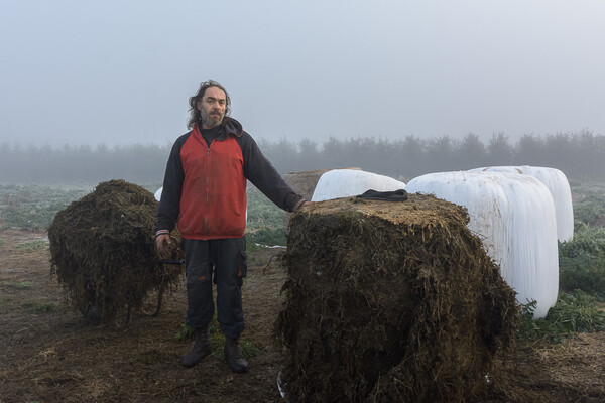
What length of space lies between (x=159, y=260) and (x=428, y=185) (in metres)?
2.76

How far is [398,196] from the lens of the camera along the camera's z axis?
10.1 feet

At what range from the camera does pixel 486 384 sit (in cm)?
288

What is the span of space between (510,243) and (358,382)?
257 cm

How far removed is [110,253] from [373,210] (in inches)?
103

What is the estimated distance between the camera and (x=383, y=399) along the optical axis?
2.41 meters

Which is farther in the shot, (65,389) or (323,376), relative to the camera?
(65,389)

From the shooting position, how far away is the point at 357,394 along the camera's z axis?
8.21 ft

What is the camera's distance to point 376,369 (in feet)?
8.25

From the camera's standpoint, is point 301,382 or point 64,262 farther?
point 64,262

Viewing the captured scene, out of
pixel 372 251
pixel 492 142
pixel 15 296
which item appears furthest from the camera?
pixel 492 142

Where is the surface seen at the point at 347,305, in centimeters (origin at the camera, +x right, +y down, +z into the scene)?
(24, 57, 245)

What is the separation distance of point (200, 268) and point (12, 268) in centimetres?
608

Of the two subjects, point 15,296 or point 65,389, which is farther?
point 15,296

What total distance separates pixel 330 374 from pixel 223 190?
5.14 feet

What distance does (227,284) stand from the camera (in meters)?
3.56

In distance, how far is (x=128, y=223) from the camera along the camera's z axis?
4164mm

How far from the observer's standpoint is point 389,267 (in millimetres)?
2420

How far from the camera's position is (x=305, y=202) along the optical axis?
3.28m

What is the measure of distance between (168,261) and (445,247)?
2.48 m

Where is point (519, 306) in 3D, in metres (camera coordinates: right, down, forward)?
(1.42, 0.69, 2.96)

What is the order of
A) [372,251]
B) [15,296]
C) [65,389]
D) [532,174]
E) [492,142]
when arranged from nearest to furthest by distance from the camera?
[372,251] → [65,389] → [15,296] → [532,174] → [492,142]

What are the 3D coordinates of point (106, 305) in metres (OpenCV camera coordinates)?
(-1.85, 0.98, 4.24)
